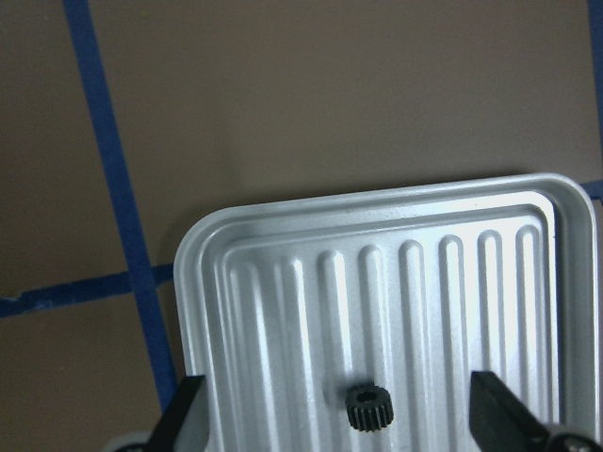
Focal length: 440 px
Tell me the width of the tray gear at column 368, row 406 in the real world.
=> My estimate is 2.1 cm.
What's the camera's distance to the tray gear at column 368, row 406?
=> The tray gear at column 368, row 406 sits about 19.7 cm away.
